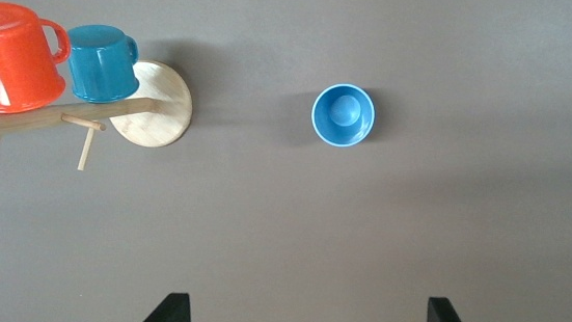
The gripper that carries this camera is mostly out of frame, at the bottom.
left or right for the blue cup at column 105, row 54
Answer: Left.
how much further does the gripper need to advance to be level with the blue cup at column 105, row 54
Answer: 30.7 cm.
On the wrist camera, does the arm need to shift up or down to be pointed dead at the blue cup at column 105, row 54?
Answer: Up.
